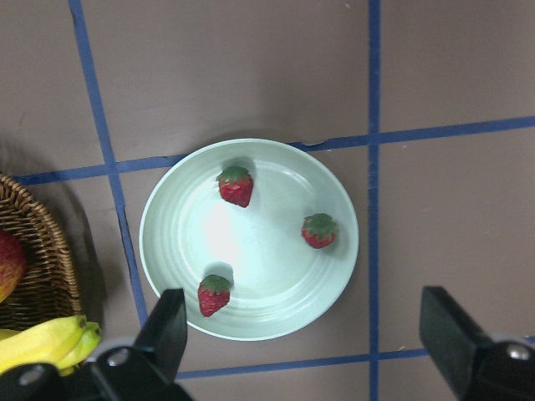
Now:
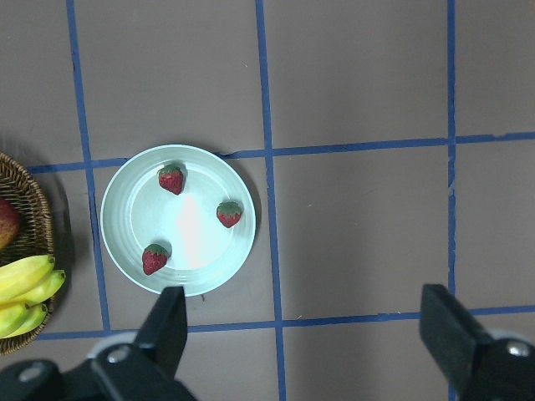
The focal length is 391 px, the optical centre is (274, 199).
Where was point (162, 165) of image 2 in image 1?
[221, 166]
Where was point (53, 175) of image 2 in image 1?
[62, 185]
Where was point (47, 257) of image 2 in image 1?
[75, 320]
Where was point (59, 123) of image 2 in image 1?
[62, 109]
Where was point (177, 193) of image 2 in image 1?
[245, 205]
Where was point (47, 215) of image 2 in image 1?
[63, 249]
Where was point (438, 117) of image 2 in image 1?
out of view
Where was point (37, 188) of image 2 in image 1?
[44, 214]
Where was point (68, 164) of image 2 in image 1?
[82, 170]
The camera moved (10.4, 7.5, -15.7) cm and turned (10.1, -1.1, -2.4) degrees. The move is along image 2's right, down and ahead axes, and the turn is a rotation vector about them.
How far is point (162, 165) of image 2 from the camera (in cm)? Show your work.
In image 1: (221, 166)
Lens distortion: small
With the camera's turn undone = (221, 166) rotated by (-10.1, 1.1, 2.4) degrees = (229, 233)
Shift in y = 233 - 165 = 68 px
Pixels from centre = 233 - 199 = 34 px
Depth = (focal length × move down - pixels from centre × move ahead) / shift = (391 × 7.5 - 34 × (-15.7)) / 68 = (2932.5 - (-533.8)) / 68 = 3466.3 / 68 = 51.0 cm
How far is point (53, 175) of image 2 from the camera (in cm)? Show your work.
In image 1: (62, 185)
Lens distortion: small
With the camera's turn undone = (62, 185) rotated by (-10.1, 1.1, 2.4) degrees = (69, 245)
Shift in y = 245 - 175 = 70 px
Pixels from centre = 245 - 199 = 46 px
Depth = (focal length × move down - pixels from centre × move ahead) / shift = (391 × 7.5 - 46 × (-15.7)) / 70 = (2932.5 - (-722.2)) / 70 = 3654.7 / 70 = 52.2 cm
